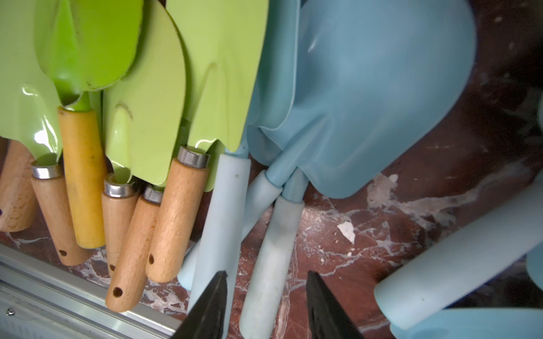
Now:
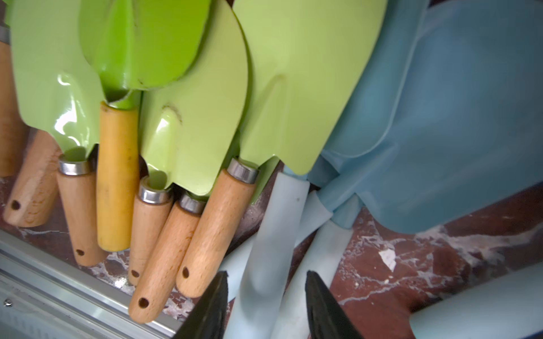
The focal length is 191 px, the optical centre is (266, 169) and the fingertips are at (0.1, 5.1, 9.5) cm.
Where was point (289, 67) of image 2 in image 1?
[218, 55]
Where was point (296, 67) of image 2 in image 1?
[224, 55]
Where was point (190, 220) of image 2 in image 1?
[153, 210]
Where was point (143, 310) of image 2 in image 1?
[117, 299]
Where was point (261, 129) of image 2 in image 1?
[201, 115]
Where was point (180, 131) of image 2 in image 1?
[132, 126]
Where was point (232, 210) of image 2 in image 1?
[185, 194]
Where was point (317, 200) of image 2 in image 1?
[264, 178]
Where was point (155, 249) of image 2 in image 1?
[125, 241]
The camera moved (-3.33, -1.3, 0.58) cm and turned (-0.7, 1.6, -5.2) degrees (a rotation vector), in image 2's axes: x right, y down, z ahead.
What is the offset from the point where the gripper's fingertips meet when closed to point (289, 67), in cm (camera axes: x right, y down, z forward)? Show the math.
In image 1: (218, 55)
Lens distortion: small
Without the rotation = (218, 55) rotated by (0.7, -1.6, 5.2) degrees = (223, 47)
Parallax in x = 223 − 289 = -66 px
Pixels from centre = 223 − 266 = -43 px
Depth = (focal length × move right − pixels from centre × move ahead) ÷ parallax = (191 × (-3.33) − (-43) × 0.58) ÷ (-66) = (-636.03 − (-24.94)) ÷ (-66) = -611.09 ÷ (-66) = 9.3 cm
Right of the camera ≈ 1.1 cm
Down from the camera ≈ -4.6 cm
Offset = (right, down, depth) − fingertips = (1.1, -4.6, 9.3) − (0.1, 5.1, 9.5) = (1.0, -9.7, -0.2) cm
Would the fingertips close on that exact spot? no
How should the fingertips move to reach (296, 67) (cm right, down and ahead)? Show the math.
In image 1: (224, 55)
Lens distortion: small
Without the rotation = (224, 55) rotated by (0.7, -1.6, 5.2) degrees = (229, 47)
Parallax in x = 229 − 296 = -67 px
Pixels from centre = 229 − 266 = -37 px
Depth = (focal length × move right − pixels from centre × move ahead) ÷ parallax = (191 × (-3.33) − (-37) × 0.58) ÷ (-67) = (-636.03 − (-21.46)) ÷ (-67) = -614.57 ÷ (-67) = 9.2 cm
Right of the camera ≈ 1.5 cm
Down from the camera ≈ -4.6 cm
Offset = (right, down, depth) − fingertips = (1.5, -4.6, 9.2) − (0.1, 5.1, 9.5) = (1.4, -9.7, -0.3) cm
Would the fingertips close on that exact spot? no
